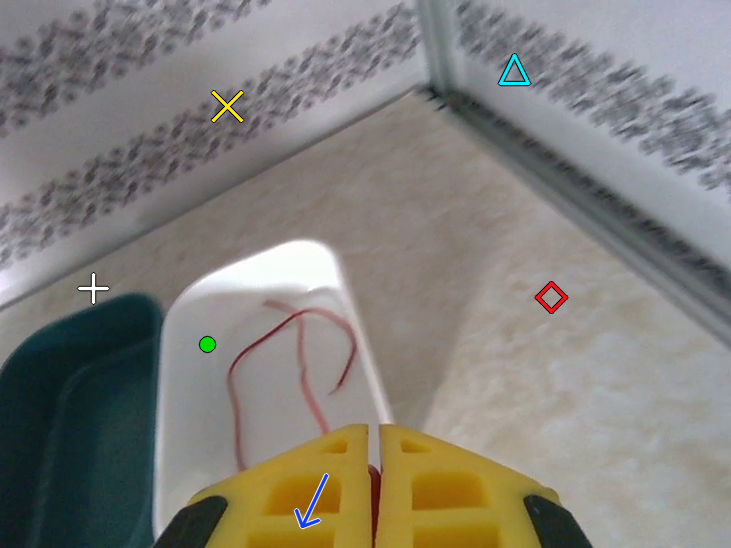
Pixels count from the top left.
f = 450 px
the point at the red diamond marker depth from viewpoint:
369 mm
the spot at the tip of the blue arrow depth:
58 mm
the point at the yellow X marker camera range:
557 mm
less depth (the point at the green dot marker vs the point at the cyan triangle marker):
the point at the green dot marker
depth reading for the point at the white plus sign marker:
554 mm
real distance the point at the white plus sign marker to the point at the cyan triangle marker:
565 mm
